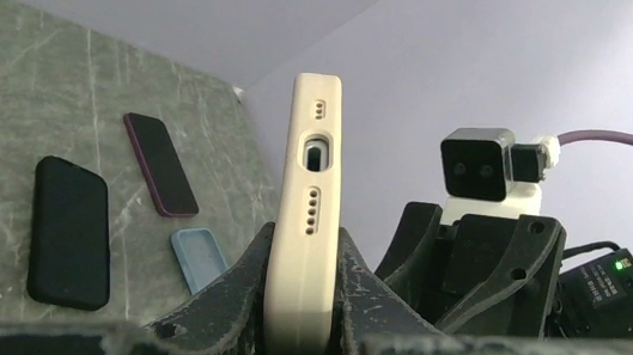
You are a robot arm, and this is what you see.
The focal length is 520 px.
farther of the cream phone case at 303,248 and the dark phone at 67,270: the dark phone
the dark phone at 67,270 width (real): 7.5 cm
